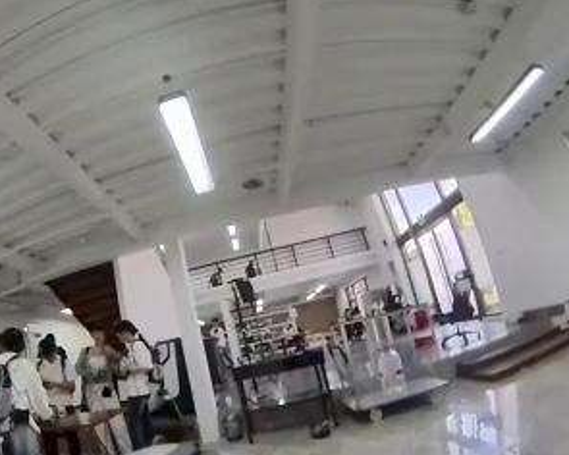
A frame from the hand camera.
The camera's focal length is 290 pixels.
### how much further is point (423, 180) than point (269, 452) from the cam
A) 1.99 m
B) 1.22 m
A

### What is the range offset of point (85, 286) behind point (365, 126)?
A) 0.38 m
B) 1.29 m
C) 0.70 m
C

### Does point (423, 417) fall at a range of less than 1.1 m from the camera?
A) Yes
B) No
B

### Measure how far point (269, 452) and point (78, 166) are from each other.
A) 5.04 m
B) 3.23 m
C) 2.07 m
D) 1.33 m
B

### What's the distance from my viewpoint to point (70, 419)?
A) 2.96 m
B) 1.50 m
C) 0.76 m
B

